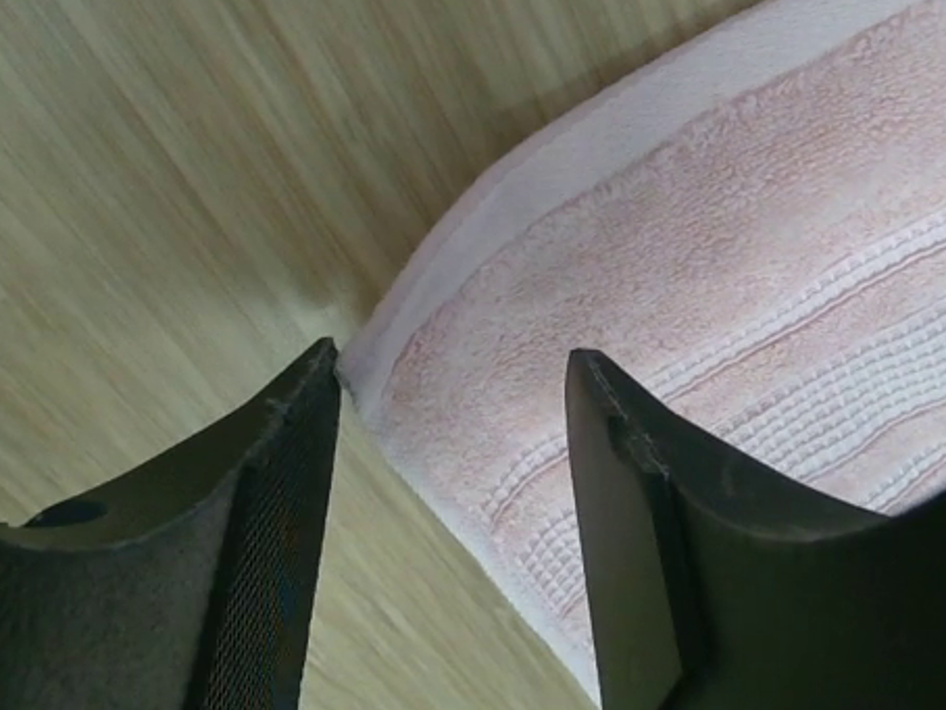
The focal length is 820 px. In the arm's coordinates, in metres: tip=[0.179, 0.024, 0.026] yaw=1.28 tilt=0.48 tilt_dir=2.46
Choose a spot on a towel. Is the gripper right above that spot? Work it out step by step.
Towel: pixel (842, 223)
Where the gripper would land: (444, 328)
Error right in the image ≈ 0.086 m
Error up in the image ≈ 0.015 m
Image right, in the arm's axes = (cos(yaw), sin(yaw)) = (cos(1.28), sin(1.28)) = (0.287, 0.958)
Image up, in the arm's axes = (-sin(yaw), cos(yaw)) = (-0.958, 0.287)
Move = error right * image right + error up * image up = 0.086 * (0.287, 0.958) + 0.015 * (-0.958, 0.287) = (0.010, 0.087) m
Target = tip + move = (0.179, 0.024) + (0.010, 0.087) = (0.189, 0.111) m
Length of the move = sqrt(0.010^2 + 0.087^2) = 0.088 m
Lined up (within 0.02 m)? 0.088 >= 0.02, so no
